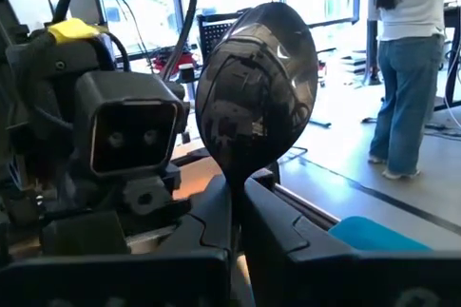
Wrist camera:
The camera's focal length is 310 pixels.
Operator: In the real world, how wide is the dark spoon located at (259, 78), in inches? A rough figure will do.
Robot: roughly 2 in
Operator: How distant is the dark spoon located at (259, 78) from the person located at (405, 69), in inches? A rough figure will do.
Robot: roughly 79 in
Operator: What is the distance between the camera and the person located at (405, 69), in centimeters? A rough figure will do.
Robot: roughly 175 cm
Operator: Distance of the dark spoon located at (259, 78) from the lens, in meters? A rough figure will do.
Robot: roughly 0.09 m
